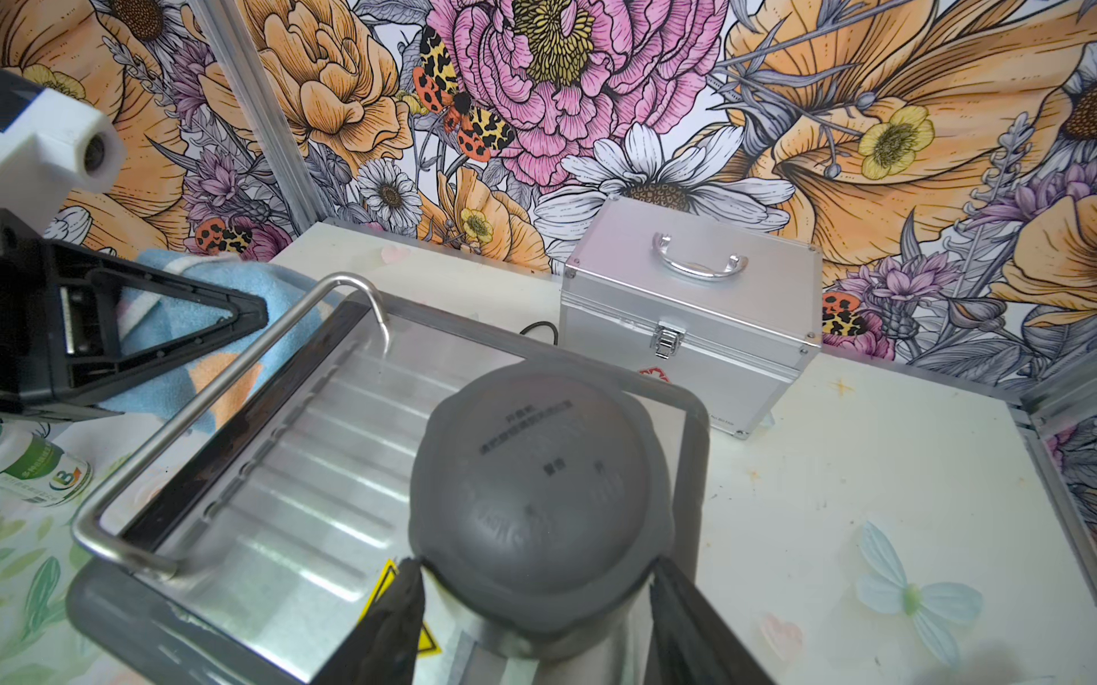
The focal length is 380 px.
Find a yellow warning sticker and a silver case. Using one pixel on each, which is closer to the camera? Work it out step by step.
Yellow warning sticker: pixel (432, 648), depth ≈ 12.2 cm
Silver case: pixel (744, 322), depth ≈ 37.3 cm
Compare the depths: 12.2 < 37.3
Closer to the camera: yellow warning sticker
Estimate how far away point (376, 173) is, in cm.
65.2
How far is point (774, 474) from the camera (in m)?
0.445
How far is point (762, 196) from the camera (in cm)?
48.6
